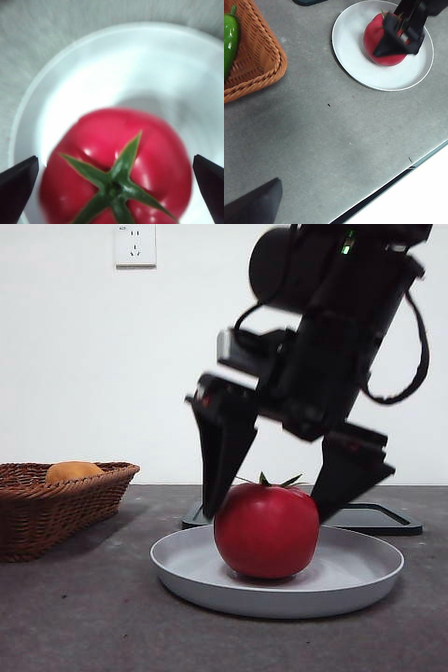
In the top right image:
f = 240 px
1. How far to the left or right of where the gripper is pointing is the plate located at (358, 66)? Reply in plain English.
The lateral move that lines the hand up with the plate located at (358, 66) is 2.5 centimetres left.
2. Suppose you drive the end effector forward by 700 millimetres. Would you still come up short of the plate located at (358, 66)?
No.
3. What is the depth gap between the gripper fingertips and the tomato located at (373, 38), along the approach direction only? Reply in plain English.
The gripper's remaining advance to be level with the tomato located at (373, 38) is 31.1 centimetres.
